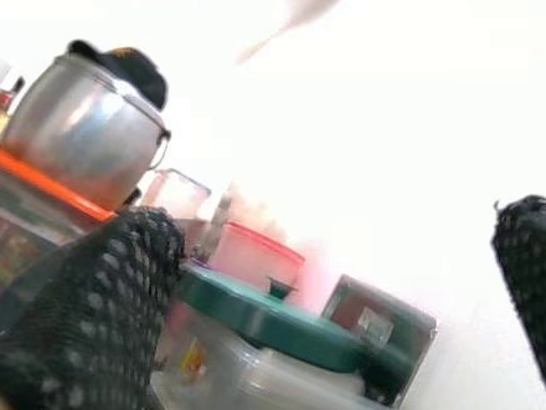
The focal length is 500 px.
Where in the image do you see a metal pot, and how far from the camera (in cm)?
[87,128], 91.3 cm

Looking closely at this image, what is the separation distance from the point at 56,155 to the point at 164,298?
892 mm

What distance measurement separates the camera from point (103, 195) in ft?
3.144

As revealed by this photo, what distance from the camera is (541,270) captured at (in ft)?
0.262

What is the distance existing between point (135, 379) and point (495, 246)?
70 millimetres

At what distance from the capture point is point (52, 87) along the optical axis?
2.994ft

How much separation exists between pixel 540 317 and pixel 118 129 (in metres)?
0.932

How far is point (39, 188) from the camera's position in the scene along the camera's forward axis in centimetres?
87.2

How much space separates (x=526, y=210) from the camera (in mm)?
88

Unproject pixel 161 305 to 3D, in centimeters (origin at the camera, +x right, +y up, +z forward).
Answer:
(-1.9, -1.7, 8.7)

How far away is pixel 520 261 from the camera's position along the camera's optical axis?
0.284 ft

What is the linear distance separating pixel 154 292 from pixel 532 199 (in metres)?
0.069

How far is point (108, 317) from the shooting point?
6.9cm

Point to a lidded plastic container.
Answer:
(277,384)

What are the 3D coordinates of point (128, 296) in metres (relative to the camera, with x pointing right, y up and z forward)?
(-0.021, -0.013, 0.075)

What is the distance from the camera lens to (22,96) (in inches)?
36.83
